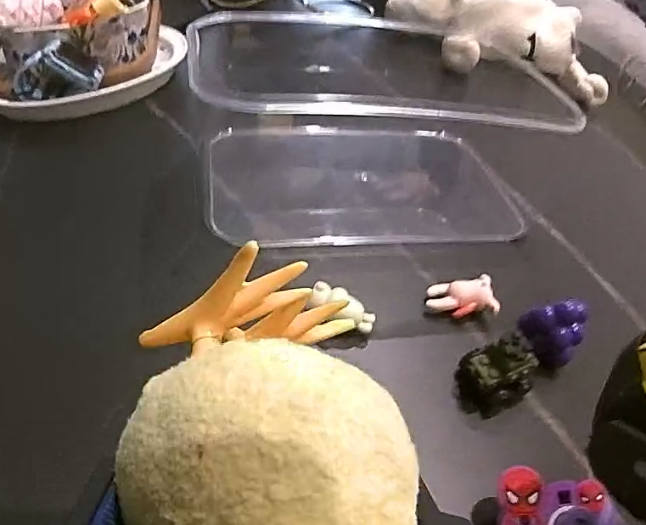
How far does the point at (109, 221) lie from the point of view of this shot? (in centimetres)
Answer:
30.7
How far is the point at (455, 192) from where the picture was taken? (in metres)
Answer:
0.375
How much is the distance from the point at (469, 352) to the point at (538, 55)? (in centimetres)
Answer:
53.4
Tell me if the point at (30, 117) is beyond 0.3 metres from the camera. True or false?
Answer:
True
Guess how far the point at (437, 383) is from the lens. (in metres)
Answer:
0.251
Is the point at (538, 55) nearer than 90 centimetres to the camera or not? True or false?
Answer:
True
